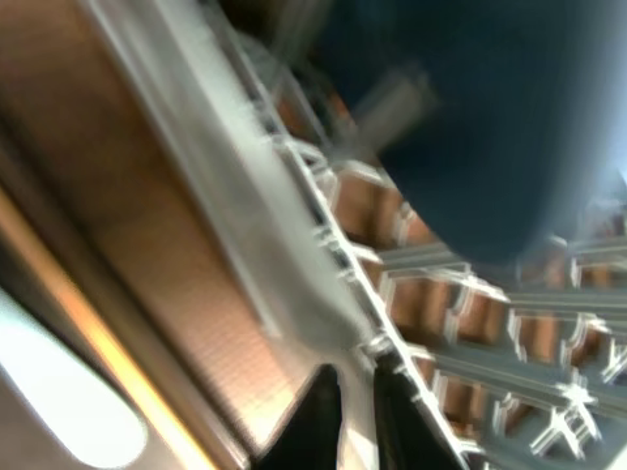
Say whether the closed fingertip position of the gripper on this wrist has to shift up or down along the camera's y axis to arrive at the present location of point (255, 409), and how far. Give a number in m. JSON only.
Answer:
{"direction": "down", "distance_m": 0.040}

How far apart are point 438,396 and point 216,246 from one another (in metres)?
0.131

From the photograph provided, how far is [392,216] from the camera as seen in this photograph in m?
0.208

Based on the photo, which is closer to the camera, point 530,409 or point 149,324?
point 149,324

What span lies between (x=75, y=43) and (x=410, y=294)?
0.598ft

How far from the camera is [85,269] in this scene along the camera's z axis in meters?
0.172

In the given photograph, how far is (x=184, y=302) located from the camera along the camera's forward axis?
18.0cm

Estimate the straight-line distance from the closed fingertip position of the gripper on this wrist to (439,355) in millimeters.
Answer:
102

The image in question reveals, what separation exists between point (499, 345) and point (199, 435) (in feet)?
0.494

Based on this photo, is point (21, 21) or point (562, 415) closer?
point (21, 21)

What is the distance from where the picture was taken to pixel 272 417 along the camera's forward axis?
18.5cm

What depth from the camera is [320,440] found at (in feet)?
0.207

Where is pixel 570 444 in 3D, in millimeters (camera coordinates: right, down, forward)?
(137, 112, 211)

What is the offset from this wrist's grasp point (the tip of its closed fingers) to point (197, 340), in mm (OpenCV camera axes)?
(-56, 9, 85)

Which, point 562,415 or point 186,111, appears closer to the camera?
point 186,111

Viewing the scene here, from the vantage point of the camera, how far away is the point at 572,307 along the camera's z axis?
17.5cm

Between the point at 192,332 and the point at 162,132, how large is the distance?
8.4 centimetres

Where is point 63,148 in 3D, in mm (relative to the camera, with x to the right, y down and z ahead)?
(-96, -34, 175)

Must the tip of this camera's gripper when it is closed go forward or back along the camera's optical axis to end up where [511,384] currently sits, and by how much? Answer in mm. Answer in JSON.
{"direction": "forward", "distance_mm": 49}

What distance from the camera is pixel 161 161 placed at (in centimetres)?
18.5

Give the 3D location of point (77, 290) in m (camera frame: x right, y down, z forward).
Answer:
(-0.088, 0.021, 0.170)

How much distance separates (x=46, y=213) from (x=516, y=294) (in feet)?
0.686

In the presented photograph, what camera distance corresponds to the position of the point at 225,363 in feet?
0.595

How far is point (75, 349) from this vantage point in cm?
16.8
